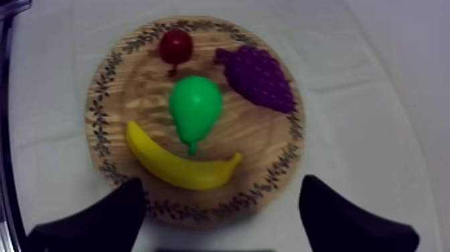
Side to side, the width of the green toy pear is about 6.1 cm.
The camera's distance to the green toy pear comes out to 29.3 cm.
